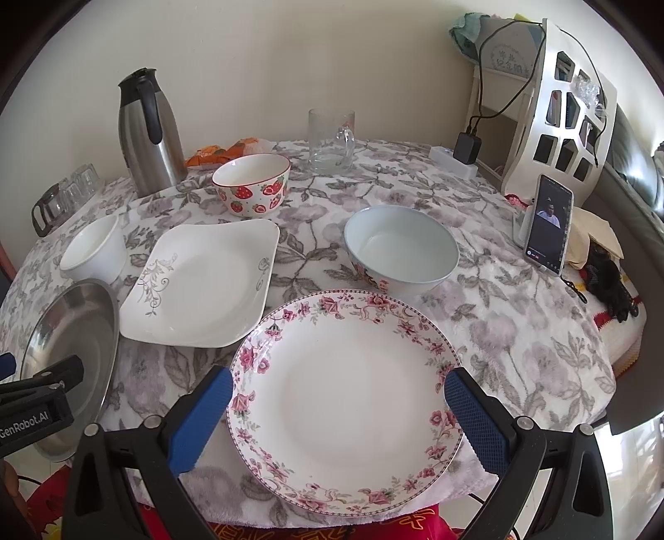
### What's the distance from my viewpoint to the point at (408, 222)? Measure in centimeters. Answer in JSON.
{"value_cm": 26.9}

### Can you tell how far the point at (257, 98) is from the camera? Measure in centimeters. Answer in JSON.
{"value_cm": 47.1}

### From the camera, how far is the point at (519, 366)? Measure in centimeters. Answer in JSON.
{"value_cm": 20.5}

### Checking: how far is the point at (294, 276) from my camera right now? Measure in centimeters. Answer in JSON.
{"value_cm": 26.5}

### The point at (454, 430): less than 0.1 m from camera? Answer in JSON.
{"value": false}

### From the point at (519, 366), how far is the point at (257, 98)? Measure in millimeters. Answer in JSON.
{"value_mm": 723}

